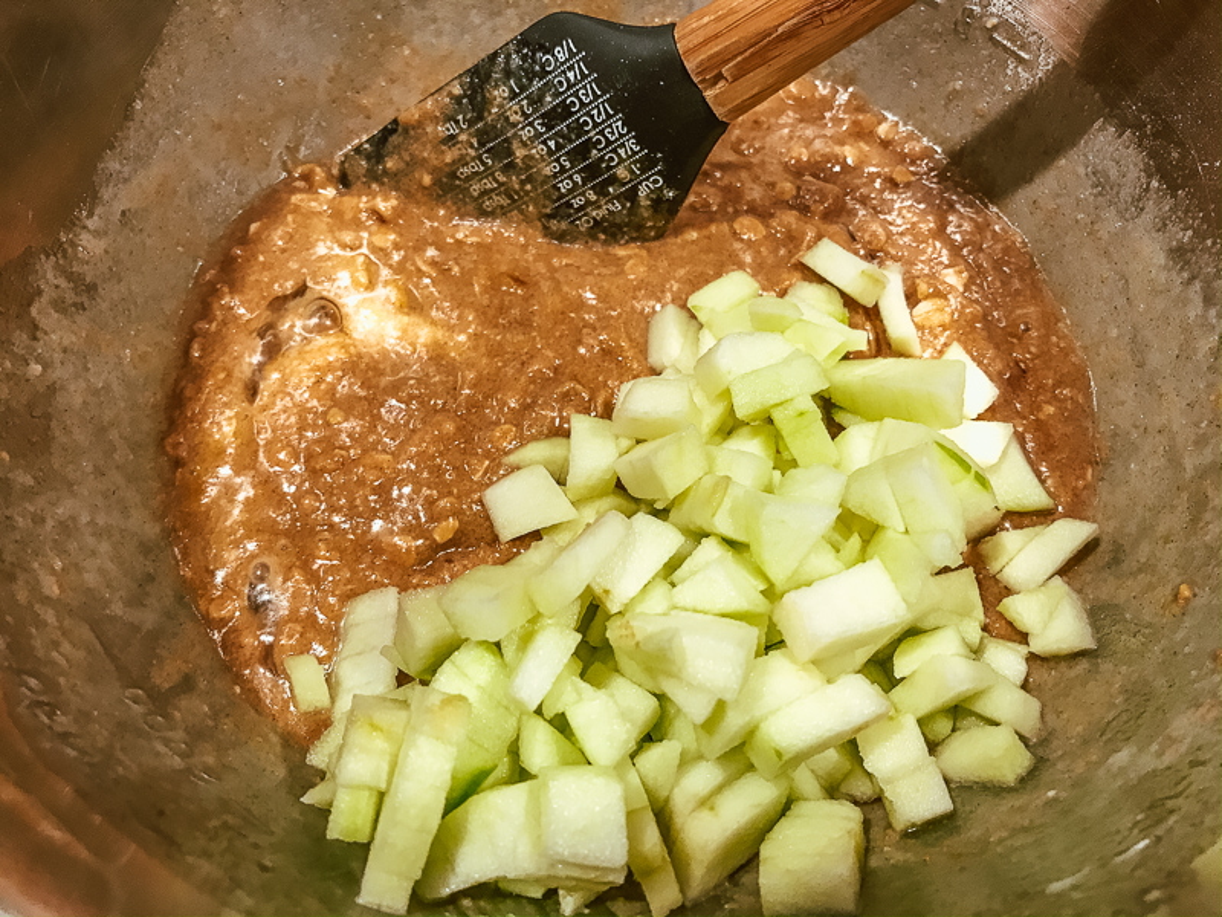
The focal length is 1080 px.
Q1. Along the viewing direction, how far away is the black spatula head @ (x=556, y=132)?
A1. 21 cm

Q2. Quick one: depth of the surface at (x=703, y=517)?
A2. 17 cm

Q3. how far between the surface at (x=703, y=517) and the black spatula head @ (x=556, y=132)
A3. 8 cm

